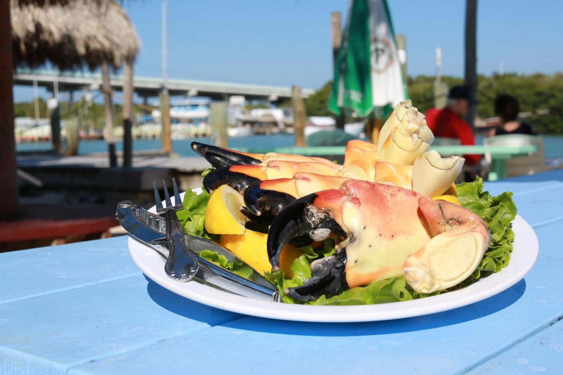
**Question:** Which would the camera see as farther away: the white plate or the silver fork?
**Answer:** The silver fork

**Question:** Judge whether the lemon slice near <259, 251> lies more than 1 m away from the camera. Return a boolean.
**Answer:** False

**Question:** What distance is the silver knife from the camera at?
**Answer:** Approx. 0.595 m

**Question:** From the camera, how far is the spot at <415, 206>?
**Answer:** Approx. 0.546 m

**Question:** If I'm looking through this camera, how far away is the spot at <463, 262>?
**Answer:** Approx. 0.513 m

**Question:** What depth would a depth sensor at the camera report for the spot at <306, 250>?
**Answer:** Approx. 0.577 m

